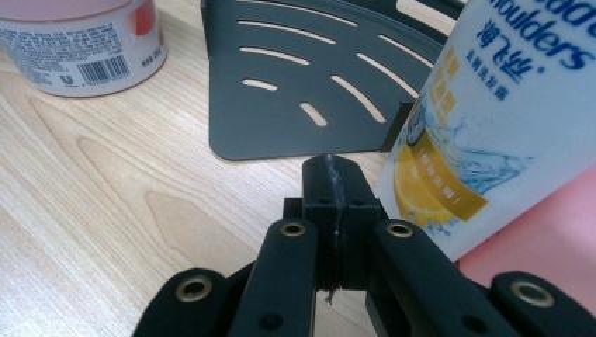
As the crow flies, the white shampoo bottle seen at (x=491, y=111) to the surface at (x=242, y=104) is 152mm.
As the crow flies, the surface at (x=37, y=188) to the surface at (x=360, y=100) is 196mm.
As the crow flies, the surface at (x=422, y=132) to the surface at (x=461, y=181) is 24mm.
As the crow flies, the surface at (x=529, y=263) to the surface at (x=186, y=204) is 146mm.
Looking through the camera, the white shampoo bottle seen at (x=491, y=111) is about 78mm away.
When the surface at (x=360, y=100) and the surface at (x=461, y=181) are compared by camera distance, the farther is the surface at (x=360, y=100).
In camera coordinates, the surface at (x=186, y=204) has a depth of 155mm.
